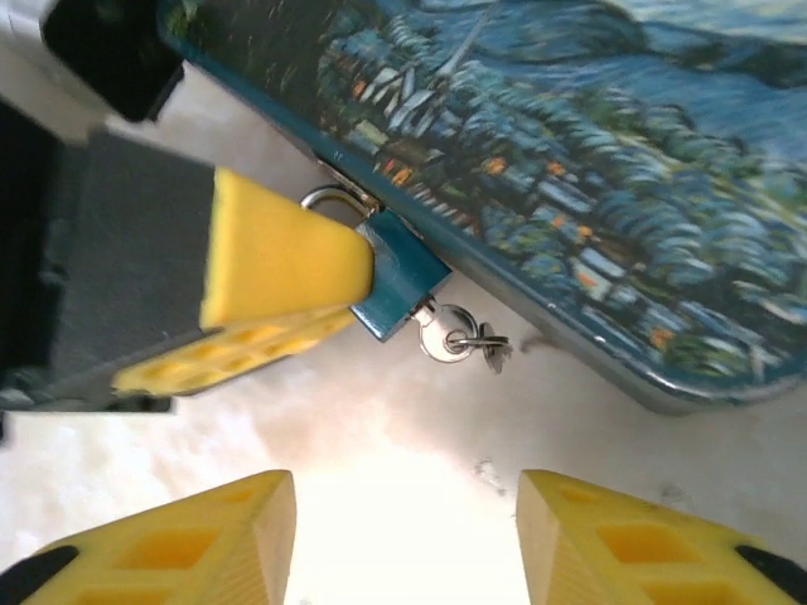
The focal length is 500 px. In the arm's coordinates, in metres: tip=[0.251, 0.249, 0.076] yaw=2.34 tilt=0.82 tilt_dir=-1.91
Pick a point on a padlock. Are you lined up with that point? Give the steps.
Padlock: pixel (407, 271)
Spot straight below the gripper: (501, 474)
Offset right in the picture ~ -0.005 m
Offset up in the picture ~ 0.049 m
Picture right, in the arm's axes = (cos(yaw), sin(yaw)) = (cos(2.34), sin(2.34)) = (-0.696, 0.718)
Picture up, in the arm's axes = (-sin(yaw), cos(yaw)) = (-0.718, -0.696)
Move = offset right * picture right + offset up * picture up = -0.005 * (-0.696, 0.718) + 0.049 * (-0.718, -0.696) = (-0.032, -0.038) m
New position = tip + move = (0.251, 0.249) + (-0.032, -0.038) = (0.219, 0.211) m
Length of the move = sqrt((-0.032)**2 + (-0.038)**2) = 0.050 m
Lined up (within 0.02 m)? 0.050 >= 0.02, so no
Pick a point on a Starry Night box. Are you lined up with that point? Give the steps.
Starry Night box: pixel (598, 156)
Spot straight below the gripper: (501, 474)
Offset right in the picture ~ 0.040 m
Offset up in the picture ~ 0.054 m
Picture right, in the arm's axes = (cos(yaw), sin(yaw)) = (cos(2.34), sin(2.34)) = (-0.696, 0.718)
Picture up, in the arm's axes = (-sin(yaw), cos(yaw)) = (-0.718, -0.696)
Move = offset right * picture right + offset up * picture up = 0.040 * (-0.696, 0.718) + 0.054 * (-0.718, -0.696) = (-0.067, -0.009) m
New position = tip + move = (0.251, 0.249) + (-0.067, -0.009) = (0.184, 0.240) m
Length of the move = sqrt((-0.067)**2 + (-0.009)**2) = 0.068 m
Lined up (within 0.02 m)? 0.068 >= 0.02, so no
